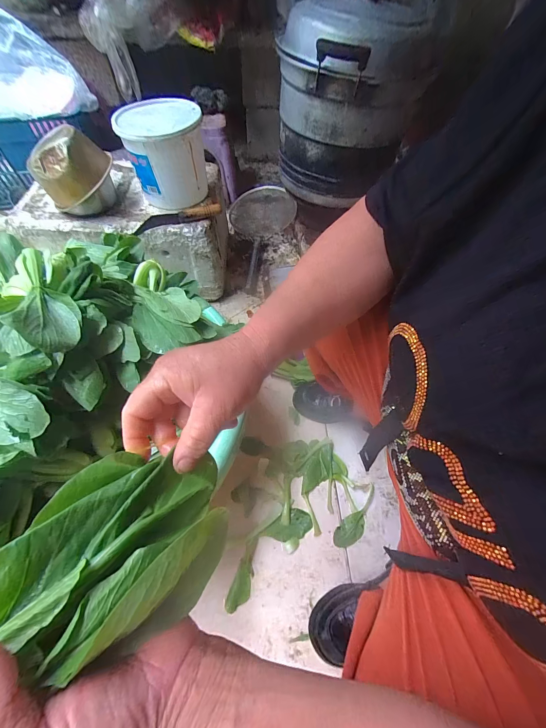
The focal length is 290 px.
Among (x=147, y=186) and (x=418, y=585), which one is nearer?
(x=418, y=585)

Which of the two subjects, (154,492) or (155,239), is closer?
(154,492)

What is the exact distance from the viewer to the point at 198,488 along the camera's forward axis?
0.23 m

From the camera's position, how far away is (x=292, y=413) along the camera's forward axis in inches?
28.25

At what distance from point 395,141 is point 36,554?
0.98 meters

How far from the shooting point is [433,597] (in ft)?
0.83

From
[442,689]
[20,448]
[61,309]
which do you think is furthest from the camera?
[61,309]

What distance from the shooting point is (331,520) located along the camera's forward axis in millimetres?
595

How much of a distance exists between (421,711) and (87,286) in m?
0.48

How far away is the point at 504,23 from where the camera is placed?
97.4 centimetres

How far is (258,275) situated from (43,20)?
3.436ft

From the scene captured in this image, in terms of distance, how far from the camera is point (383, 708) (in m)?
0.15

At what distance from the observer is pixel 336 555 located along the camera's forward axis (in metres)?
0.57

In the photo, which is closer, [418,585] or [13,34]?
[418,585]

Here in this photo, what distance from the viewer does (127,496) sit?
0.19 meters

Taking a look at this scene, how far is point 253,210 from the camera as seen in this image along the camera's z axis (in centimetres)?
114.8

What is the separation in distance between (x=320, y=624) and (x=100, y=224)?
0.94 metres

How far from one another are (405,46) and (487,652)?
3.068 feet

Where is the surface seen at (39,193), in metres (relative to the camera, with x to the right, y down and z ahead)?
(-0.583, -0.424, 0.722)

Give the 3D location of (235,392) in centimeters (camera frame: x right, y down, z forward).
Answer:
(-2.8, 2.1, 21.8)

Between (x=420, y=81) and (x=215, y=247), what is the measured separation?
0.60 metres

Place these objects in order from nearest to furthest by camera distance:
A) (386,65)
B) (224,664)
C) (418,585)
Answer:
(224,664) < (418,585) < (386,65)

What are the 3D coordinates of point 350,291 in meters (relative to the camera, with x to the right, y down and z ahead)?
(0.073, -0.068, 0.273)
